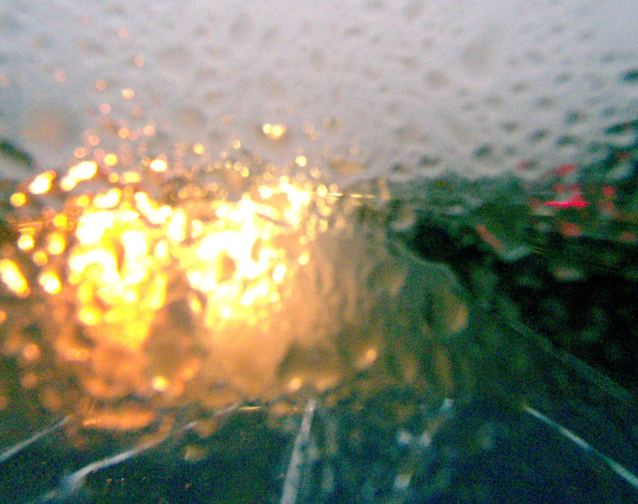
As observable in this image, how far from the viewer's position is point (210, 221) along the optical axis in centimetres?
2576

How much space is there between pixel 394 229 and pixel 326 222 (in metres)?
10.4

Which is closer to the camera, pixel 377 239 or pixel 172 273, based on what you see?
pixel 172 273

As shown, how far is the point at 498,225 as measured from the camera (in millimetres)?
8478

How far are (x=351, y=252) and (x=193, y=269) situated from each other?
408cm

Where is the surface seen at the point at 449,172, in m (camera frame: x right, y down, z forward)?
(16.16, -9.97, 49.29)

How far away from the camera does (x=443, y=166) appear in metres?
49.3

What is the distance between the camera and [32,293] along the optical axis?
748 centimetres

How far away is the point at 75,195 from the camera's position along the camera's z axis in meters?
77.0

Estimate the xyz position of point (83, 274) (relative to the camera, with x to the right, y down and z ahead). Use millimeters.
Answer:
(-5264, 453, 9211)

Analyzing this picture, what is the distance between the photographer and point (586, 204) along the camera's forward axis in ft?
53.0

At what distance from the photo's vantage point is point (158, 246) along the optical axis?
1358 centimetres

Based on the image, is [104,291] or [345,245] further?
[345,245]

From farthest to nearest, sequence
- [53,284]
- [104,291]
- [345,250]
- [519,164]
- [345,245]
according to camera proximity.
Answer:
1. [519,164]
2. [345,245]
3. [345,250]
4. [53,284]
5. [104,291]

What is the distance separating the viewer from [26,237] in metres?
15.8

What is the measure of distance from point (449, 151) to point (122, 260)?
4495cm

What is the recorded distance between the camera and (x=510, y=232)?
8.75 m

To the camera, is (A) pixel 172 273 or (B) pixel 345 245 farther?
(B) pixel 345 245

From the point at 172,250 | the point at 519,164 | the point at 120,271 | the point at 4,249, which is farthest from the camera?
the point at 519,164

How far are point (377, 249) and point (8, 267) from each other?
9.56 meters

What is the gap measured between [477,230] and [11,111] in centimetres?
1861

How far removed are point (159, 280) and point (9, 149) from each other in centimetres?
1338

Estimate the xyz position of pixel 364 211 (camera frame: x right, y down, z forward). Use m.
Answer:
(3.31, -3.07, 29.13)
